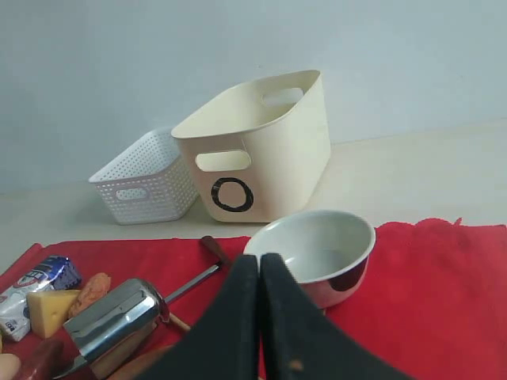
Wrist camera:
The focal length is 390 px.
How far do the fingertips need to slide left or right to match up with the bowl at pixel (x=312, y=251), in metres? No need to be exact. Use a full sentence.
The horizontal offset in the image from the tool tip to the bowl at pixel (x=312, y=251) is 0.07 m right.
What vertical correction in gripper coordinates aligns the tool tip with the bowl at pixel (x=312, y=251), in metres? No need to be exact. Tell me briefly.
Go 0.15 m down.
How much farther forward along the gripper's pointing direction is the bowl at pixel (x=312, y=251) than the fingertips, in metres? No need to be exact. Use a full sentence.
Only counting the approach direction, the bowl at pixel (x=312, y=251) is forward of the fingertip plane by 0.26 m.
